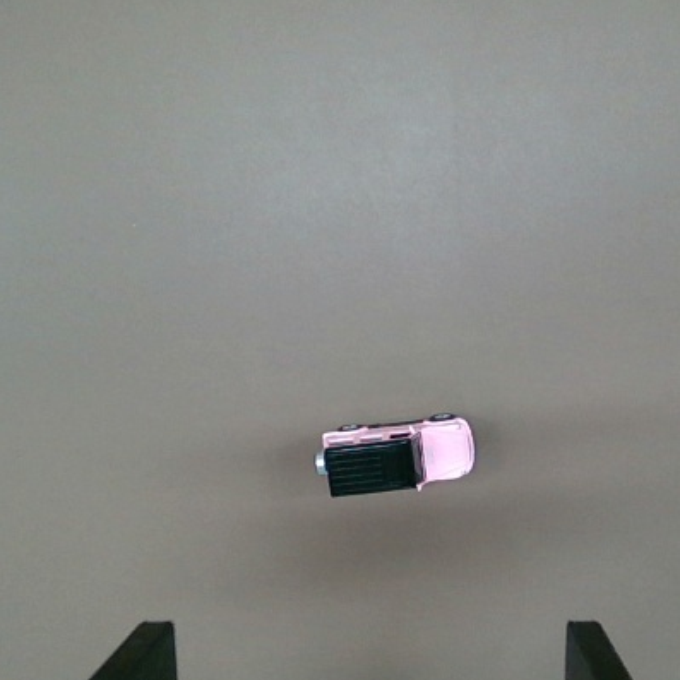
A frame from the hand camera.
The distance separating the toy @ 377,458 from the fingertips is 37 cm.
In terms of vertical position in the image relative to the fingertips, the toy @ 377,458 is further up.
